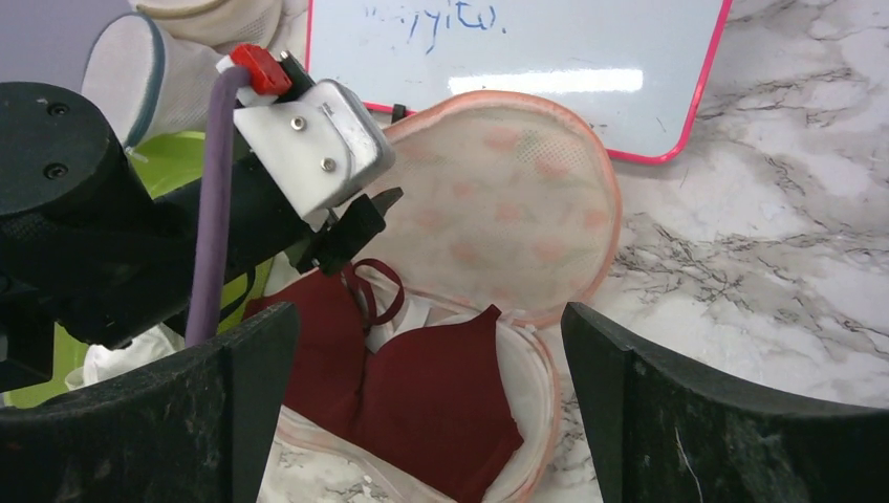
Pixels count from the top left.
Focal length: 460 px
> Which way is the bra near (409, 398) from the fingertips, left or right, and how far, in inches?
Left by 1.0 inches.
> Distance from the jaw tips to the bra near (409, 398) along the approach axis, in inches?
2.7 inches.
